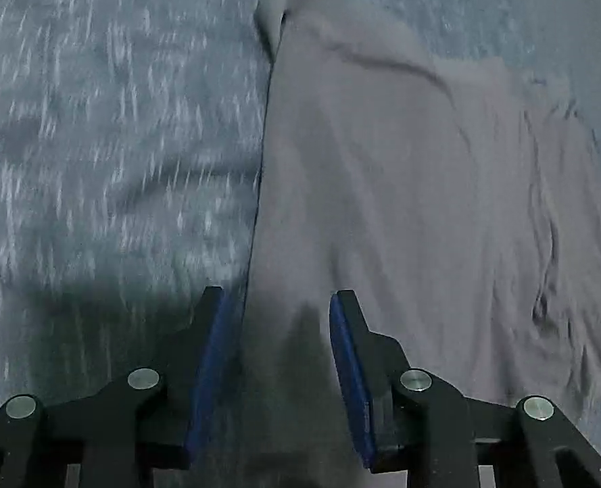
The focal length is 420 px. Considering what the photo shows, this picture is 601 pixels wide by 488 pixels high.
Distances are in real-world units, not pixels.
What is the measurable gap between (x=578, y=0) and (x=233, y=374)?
0.856m

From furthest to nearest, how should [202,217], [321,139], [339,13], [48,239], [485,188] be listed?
[485,188], [339,13], [321,139], [202,217], [48,239]

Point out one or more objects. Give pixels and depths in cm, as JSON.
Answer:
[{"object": "blue-grey bedspread", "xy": [5, 65], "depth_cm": 12.1}, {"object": "grey garment", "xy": [412, 201], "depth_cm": 19.8}]

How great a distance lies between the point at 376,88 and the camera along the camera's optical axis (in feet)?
0.677

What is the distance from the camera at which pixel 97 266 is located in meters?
0.127

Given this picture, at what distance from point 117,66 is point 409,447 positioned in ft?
0.530

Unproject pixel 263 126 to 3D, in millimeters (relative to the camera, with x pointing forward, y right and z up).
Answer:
(170, -15, 49)

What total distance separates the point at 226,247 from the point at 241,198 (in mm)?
21

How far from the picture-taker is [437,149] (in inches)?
8.57

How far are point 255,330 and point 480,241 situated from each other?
13.4cm

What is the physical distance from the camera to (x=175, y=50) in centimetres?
16.0

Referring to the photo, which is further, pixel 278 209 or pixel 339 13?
pixel 339 13

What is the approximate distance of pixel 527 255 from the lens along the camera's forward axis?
23.2cm

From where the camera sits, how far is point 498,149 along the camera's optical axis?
0.823ft

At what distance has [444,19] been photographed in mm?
275

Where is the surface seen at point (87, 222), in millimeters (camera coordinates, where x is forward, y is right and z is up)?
(129, -72, 6)

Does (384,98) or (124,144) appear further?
(384,98)

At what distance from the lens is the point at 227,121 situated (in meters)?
0.162
